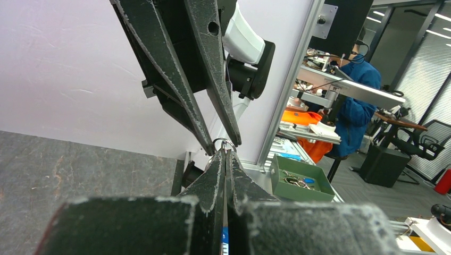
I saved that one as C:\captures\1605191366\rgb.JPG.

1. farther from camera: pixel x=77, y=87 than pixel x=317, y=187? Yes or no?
no
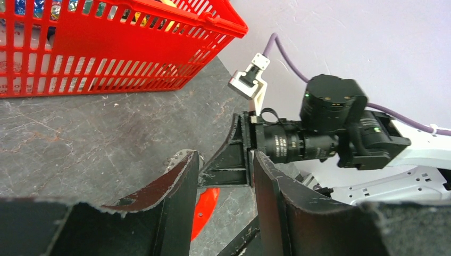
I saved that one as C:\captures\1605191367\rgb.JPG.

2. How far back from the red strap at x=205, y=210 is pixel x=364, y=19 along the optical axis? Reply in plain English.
Estimated 33.7 centimetres.
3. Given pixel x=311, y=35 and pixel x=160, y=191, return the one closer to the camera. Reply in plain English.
Pixel x=160, y=191 is in front.
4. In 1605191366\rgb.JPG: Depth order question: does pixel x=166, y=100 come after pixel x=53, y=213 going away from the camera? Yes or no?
no
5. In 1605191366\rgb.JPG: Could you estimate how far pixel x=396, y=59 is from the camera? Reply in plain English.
Roughly 410.6 centimetres from the viewpoint.
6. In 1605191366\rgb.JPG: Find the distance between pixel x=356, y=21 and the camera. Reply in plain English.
Looks like 79.5 centimetres.
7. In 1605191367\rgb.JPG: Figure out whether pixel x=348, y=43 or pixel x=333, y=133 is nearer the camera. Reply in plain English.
It's pixel x=333, y=133.
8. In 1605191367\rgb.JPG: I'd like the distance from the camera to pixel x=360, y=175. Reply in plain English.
Approximately 73.5 centimetres.
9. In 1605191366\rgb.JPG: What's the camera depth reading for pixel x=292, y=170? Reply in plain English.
I'd estimate 92.3 centimetres.
